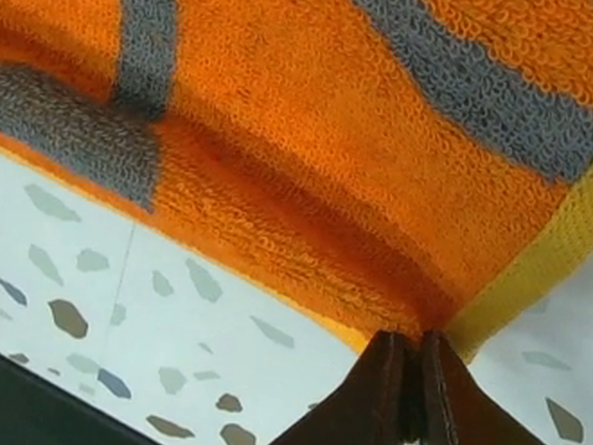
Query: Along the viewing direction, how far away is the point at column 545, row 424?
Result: Close to 0.180 metres.
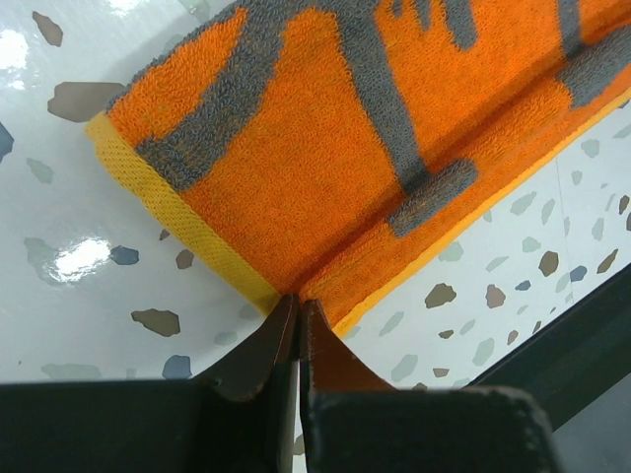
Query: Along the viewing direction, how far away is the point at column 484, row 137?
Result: Close to 0.150 metres.
